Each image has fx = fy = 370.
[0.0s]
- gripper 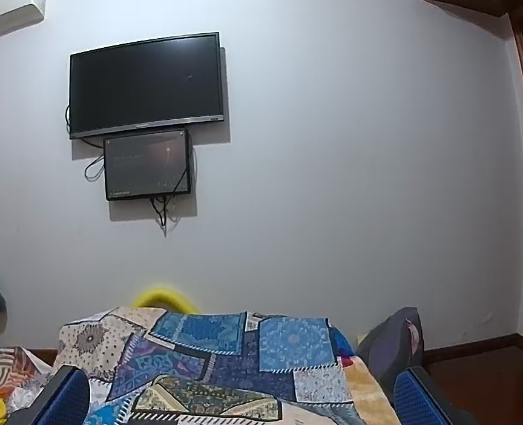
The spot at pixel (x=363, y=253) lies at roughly 1.74 metres from the camera.
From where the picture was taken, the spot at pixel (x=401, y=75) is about 1.72 metres away.
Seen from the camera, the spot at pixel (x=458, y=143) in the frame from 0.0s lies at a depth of 1.76 metres.
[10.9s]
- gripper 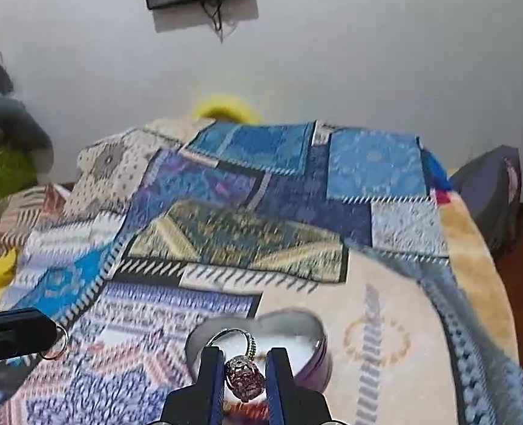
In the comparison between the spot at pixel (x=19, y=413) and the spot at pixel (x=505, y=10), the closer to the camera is the spot at pixel (x=19, y=413).
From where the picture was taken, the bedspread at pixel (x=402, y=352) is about 0.25 metres away.
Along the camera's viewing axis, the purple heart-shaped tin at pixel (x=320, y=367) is 0.23 metres out.
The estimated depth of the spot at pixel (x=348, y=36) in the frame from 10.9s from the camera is 1.28 metres.
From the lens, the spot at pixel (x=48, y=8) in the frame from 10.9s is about 1.32 metres away.
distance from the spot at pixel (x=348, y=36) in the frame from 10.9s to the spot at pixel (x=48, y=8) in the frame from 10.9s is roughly 1.29 metres
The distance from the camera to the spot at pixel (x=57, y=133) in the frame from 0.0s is 1.61 metres.
